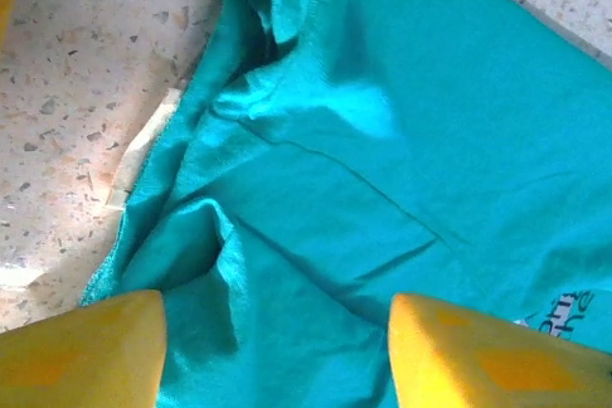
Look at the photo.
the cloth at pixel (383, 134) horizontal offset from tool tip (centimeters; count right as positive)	3.6
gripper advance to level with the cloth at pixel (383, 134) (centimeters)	8.5
